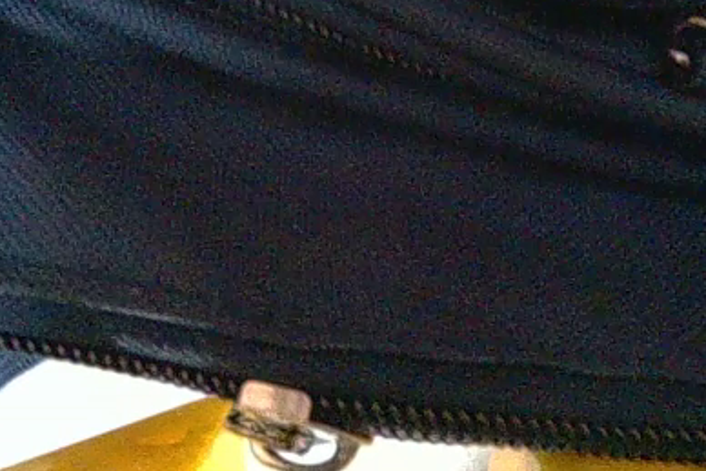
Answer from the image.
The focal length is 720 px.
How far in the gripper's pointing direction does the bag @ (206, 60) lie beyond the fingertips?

3.5 cm.

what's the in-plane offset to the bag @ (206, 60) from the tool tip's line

Left: 2.3 cm and up: 3.9 cm.

